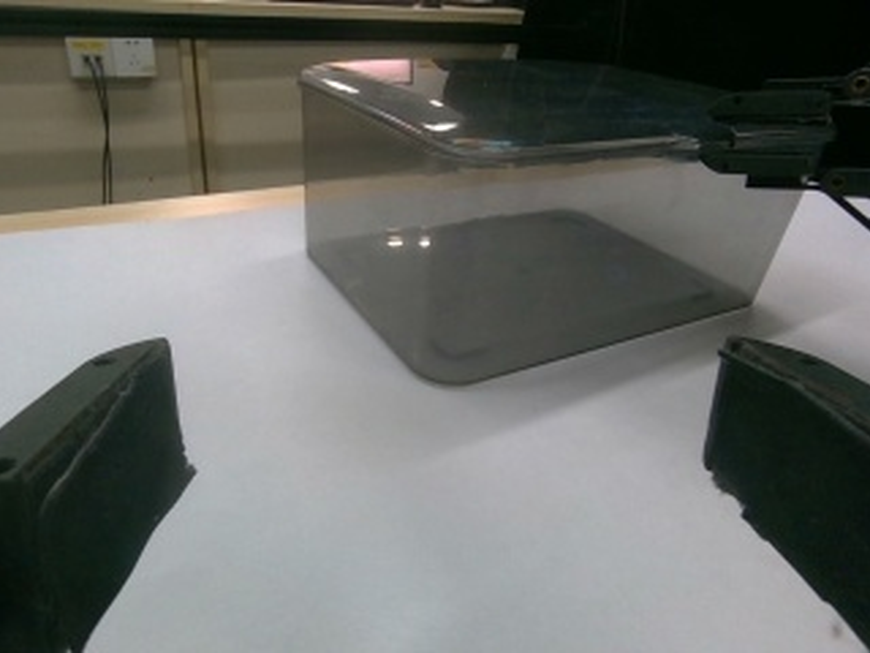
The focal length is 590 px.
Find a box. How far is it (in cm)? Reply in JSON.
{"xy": [531, 232], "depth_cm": 22.6}
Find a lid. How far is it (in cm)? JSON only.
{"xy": [493, 110], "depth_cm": 24.7}
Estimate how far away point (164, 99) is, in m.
1.350
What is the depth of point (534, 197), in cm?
21.7
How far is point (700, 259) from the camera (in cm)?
28.7
